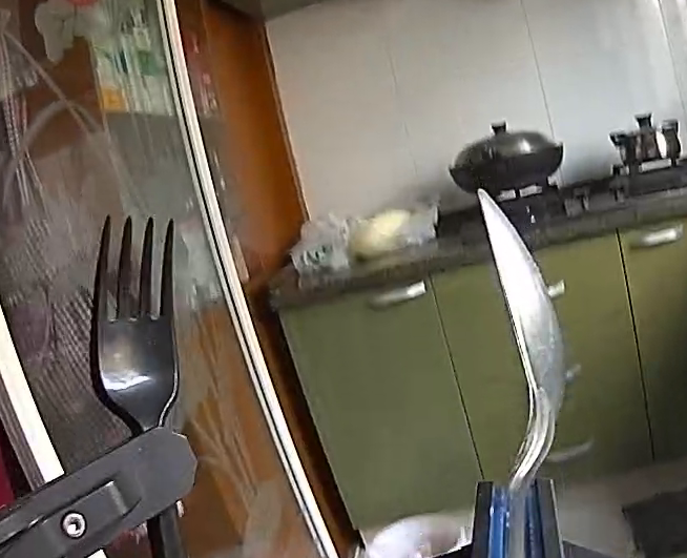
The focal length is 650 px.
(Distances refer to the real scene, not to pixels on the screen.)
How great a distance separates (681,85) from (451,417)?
4.236ft

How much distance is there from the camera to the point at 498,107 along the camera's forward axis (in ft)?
6.45

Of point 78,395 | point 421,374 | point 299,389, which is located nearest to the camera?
point 78,395

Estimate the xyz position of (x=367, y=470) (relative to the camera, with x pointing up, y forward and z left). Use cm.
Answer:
(-51.8, 172.0, -5.4)

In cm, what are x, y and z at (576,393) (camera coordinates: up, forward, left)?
(-29.1, 155.9, -59.0)

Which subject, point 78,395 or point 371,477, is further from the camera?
point 371,477

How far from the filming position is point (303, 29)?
2.05 metres

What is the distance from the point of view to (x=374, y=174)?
208.1 cm

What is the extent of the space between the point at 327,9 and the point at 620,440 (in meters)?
1.61

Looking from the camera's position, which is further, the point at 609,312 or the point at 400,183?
the point at 400,183

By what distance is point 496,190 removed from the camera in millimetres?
1702

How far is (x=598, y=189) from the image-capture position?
1678mm

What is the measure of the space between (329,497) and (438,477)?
12.33 inches

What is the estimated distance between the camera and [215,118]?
64.89 inches

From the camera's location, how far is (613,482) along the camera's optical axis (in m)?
1.60

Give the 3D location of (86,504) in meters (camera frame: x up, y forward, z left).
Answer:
(-0.047, 0.129, 0.059)

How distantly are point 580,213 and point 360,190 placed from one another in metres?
0.80

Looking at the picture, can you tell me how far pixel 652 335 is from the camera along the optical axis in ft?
4.88

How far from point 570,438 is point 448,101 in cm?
110.3

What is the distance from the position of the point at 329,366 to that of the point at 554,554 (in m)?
1.58

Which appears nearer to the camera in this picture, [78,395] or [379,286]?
[78,395]

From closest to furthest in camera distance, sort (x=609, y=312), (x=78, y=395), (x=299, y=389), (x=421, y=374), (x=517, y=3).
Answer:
(x=78, y=395), (x=609, y=312), (x=421, y=374), (x=299, y=389), (x=517, y=3)

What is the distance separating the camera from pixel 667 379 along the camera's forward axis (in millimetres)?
1504
